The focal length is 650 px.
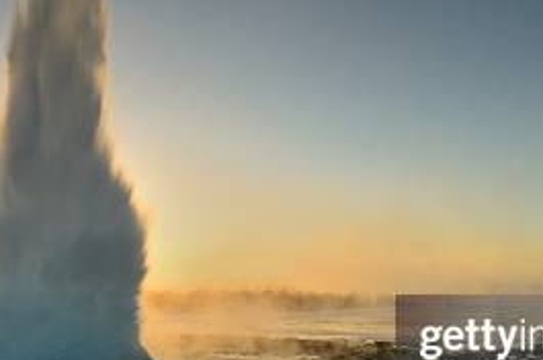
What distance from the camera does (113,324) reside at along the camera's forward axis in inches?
1018

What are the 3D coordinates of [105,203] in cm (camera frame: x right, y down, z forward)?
(-676, 102, 2658)

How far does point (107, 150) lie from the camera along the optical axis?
27428 millimetres

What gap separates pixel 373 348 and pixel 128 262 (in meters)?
21.7

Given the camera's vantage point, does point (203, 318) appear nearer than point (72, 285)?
No

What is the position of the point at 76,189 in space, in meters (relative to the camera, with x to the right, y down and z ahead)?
(-7.77, 0.43, 26.11)

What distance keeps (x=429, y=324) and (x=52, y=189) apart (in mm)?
52549

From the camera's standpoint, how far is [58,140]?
26.4m

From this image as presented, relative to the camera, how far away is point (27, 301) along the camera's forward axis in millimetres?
24479

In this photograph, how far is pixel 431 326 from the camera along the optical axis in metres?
65.1

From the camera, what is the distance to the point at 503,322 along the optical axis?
76.6 meters

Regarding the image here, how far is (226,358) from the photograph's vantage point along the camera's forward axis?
37679 millimetres

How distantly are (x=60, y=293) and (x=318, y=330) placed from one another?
38704 mm

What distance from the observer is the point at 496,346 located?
4814 cm

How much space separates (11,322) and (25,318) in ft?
1.87

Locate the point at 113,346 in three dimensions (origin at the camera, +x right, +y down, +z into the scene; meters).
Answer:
(-6.24, 6.66, 25.47)

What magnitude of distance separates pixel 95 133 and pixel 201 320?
4859 centimetres

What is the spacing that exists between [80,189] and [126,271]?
12.6 feet

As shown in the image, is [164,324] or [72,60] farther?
[164,324]

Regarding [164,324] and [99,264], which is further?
[164,324]

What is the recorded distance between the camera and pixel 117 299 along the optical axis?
26.4 metres
